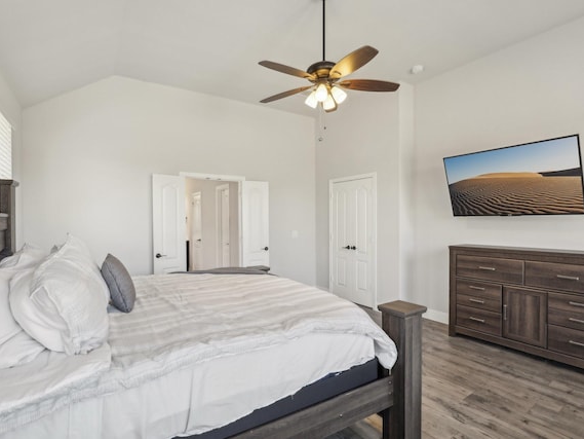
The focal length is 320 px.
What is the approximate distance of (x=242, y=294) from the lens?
2.29 meters

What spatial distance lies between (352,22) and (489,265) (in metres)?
2.76

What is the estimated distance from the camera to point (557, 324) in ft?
9.42

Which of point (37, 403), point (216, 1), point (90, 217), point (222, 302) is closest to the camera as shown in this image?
point (37, 403)

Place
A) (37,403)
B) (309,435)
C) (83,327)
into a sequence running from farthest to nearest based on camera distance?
(309,435), (83,327), (37,403)

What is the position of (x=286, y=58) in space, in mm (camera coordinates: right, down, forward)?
(-58, -1826, 3666)

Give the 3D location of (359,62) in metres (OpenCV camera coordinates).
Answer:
(0.49, -1.13, 2.32)

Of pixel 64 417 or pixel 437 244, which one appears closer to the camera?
pixel 64 417

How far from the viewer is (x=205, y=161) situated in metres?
4.80

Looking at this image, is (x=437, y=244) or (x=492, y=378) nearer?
(x=492, y=378)

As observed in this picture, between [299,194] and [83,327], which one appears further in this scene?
[299,194]

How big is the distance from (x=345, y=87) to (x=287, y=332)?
7.02ft

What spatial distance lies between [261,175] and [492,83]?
3.34 metres

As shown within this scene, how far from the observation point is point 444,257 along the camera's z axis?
13.6ft

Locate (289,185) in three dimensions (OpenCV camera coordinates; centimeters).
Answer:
(-3, -59, 563)

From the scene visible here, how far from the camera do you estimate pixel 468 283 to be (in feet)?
11.5

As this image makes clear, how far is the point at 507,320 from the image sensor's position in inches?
126

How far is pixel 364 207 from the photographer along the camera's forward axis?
4855 mm

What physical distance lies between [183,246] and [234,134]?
1.89 metres

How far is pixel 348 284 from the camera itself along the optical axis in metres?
5.18

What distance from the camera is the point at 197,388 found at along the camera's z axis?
50.8 inches

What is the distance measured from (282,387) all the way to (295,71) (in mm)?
2193

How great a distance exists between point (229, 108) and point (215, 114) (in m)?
0.27
